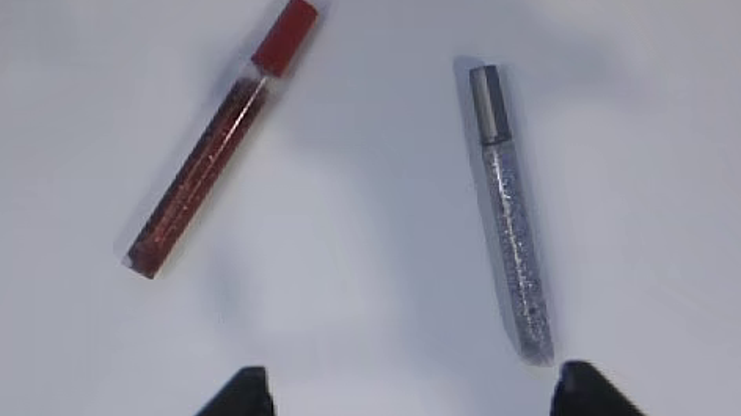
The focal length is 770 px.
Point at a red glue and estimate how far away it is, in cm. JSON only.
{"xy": [220, 160], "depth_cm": 31.5}
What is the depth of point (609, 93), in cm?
33.6
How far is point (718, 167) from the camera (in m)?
0.34
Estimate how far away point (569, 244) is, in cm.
33.7
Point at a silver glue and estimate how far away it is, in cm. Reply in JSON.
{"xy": [512, 214], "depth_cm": 32.4}
